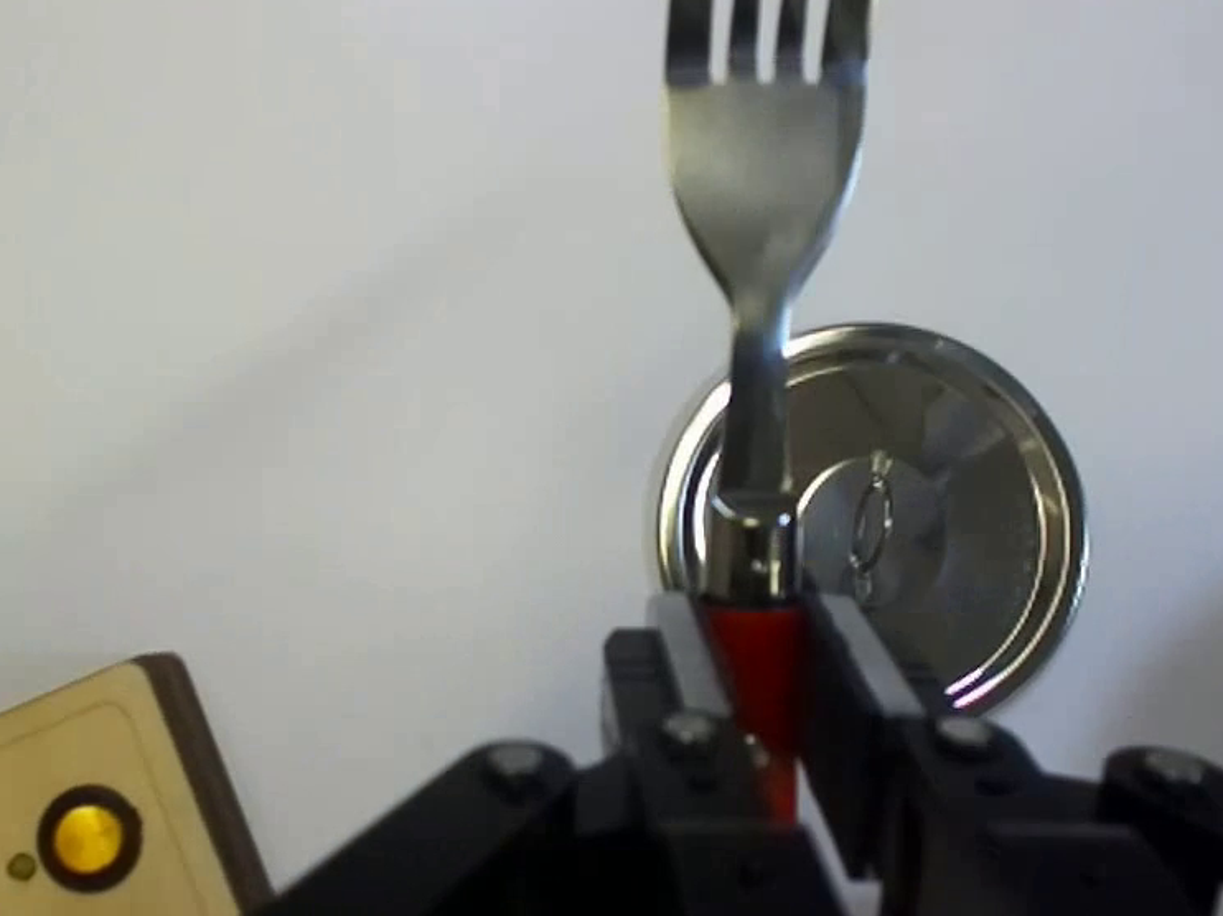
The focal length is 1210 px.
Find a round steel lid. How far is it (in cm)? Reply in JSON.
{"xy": [932, 467], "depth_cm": 28.9}
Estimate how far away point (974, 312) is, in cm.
29.6
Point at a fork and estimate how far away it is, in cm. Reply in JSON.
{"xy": [763, 137], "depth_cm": 15.7}
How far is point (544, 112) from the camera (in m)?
0.307
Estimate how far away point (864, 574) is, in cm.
28.7
